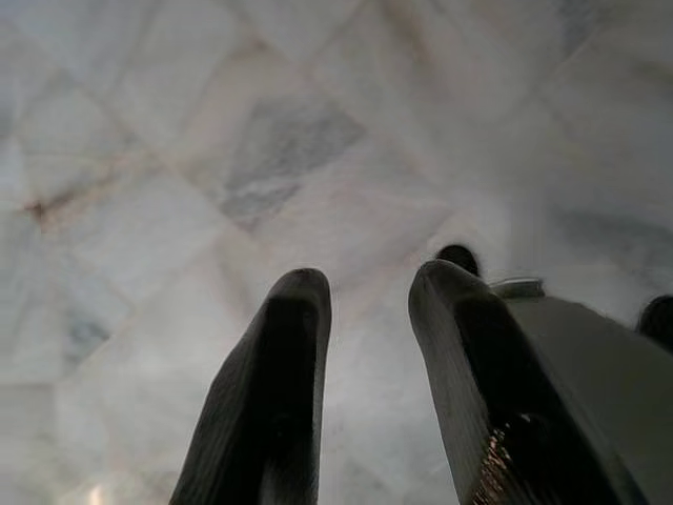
**Question:** distance camera the point at (348,240)
Roughly is fine. Reply in plain English.
**Answer:** The point at (348,240) sits about 658 mm away.

**Question:** If I drew a straight line from the point at (80,358) to the point at (385,184), how long would it be? Roughly is fine. Reply in plain English.
**Answer:** 625 mm or so.

**Question:** Estimate the distance from the camera to the point at (176,125). Roughly is fine. Reply in plain English.
**Answer:** The camera is 716 mm from the point at (176,125).

**Question:** Please tell me the depth of the point at (175,46) as seen from the camera. Roughly is fine. Reply in plain English.
**Answer:** That's 742 mm.

**Question:** Say which is more distant from the camera: the point at (385,184) or the point at (80,358). Reply in plain English.
**Answer:** It would be the point at (80,358).

**Question:** What distance separates the point at (24,37) from the camera? Roughly is fine. Reply in plain English.
**Answer:** Roughly 837 mm from the viewpoint.

**Question:** How far is the point at (89,255) from where the picture was taken? Roughly is fine. Reply in plain English.
**Answer:** Approximately 759 mm.

